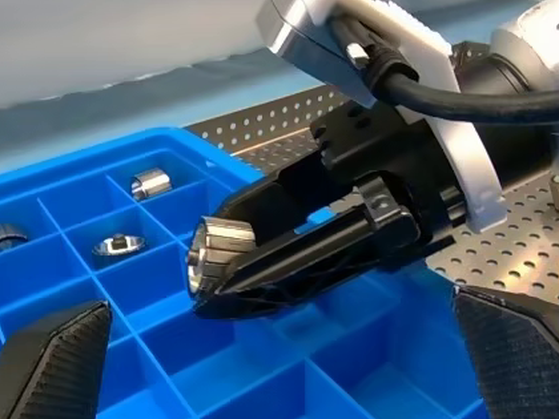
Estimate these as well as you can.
Tell me the distance between the camera and the spot at pixel (385,197). A rough figure will do.
Answer: Approximately 0.17 m
At what distance from the camera does the spot at pixel (498,139) appear? A rough figure will do.
Answer: Approximately 0.18 m
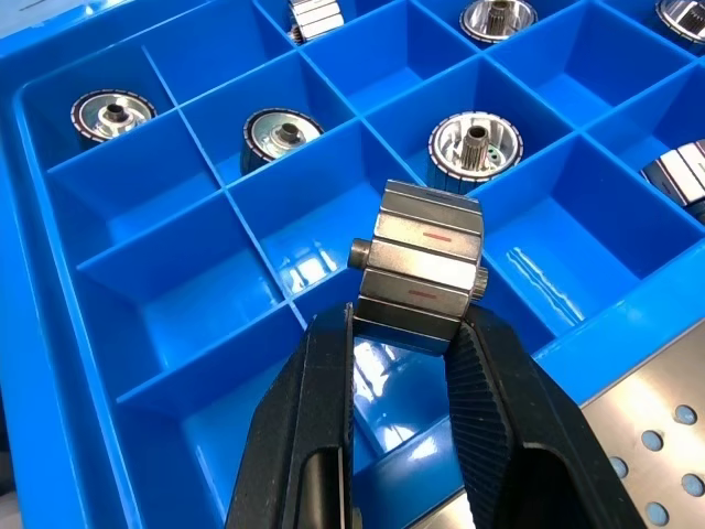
Tell me the distance between the camera and the spot at pixel (506,487). A rough figure will do.
Answer: Approximately 0.06 m
At what distance from the camera does the spot at pixel (519,65) appear? A rough figure will do.
Answer: Approximately 0.18 m
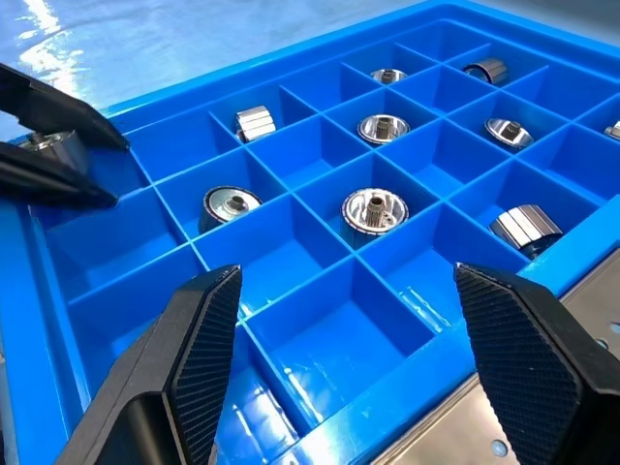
Tell me the distance between the camera and the spot at pixel (42,382). A rough figure will do.
Answer: Approximately 0.12 m
At what distance from the camera does the spot at pixel (297,379) appear? A rough figure will do.
Answer: Approximately 0.17 m
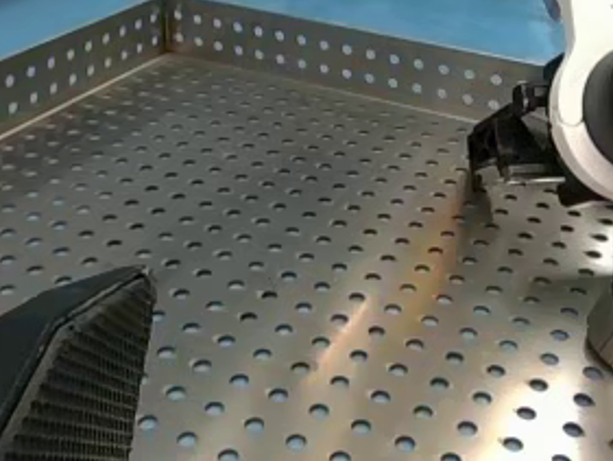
Tell me the distance between the camera and the spot at pixel (577,167). A rough figure will do.
Answer: Approximately 0.29 m
At what distance from the camera does the spot at pixel (153,84) appear? A rough figure will do.
Answer: Approximately 0.49 m
